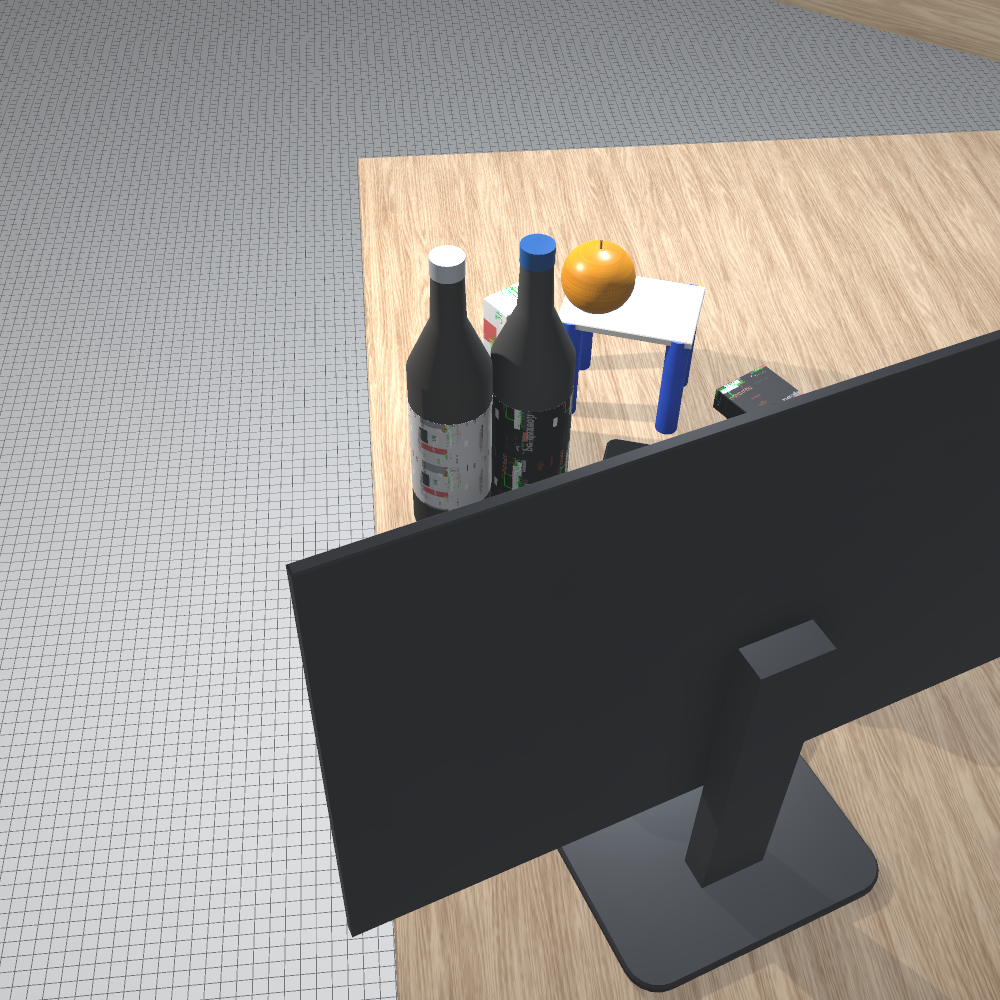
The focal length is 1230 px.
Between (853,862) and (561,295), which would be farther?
(561,295)

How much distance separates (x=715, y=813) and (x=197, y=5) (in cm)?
322.7

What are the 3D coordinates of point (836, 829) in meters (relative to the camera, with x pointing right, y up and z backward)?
(0.265, -0.259, -0.966)

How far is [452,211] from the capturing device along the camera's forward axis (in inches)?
62.08

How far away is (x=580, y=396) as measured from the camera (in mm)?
1332

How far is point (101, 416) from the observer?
7.484 ft

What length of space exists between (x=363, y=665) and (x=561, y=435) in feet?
1.847

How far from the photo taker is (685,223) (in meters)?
1.565

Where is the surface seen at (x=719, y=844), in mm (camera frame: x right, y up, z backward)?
(158, -248, -886)

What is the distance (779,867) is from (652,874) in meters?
0.098

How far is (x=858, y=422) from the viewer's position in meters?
0.643

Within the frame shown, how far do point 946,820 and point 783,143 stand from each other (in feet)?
3.417

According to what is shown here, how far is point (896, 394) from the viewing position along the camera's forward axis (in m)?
0.641

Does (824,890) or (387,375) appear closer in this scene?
(824,890)

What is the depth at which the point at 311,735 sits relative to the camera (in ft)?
5.935

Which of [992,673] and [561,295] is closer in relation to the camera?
[992,673]

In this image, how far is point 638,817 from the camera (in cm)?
97.1
